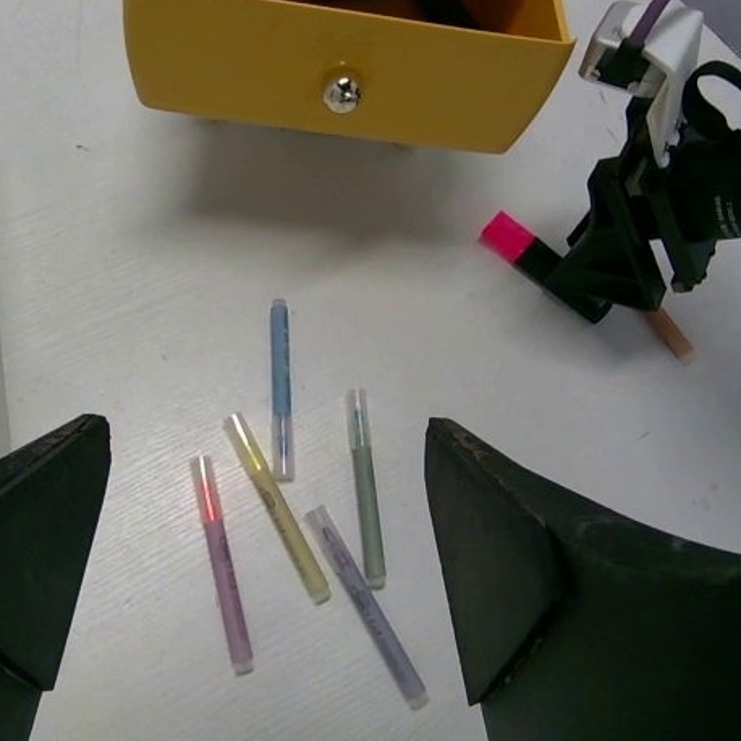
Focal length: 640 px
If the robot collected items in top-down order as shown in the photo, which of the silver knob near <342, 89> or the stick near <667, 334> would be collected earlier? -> the silver knob
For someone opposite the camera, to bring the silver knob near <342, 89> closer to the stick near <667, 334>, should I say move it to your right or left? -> left
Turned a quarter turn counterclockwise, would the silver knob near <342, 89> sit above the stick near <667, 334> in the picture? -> no
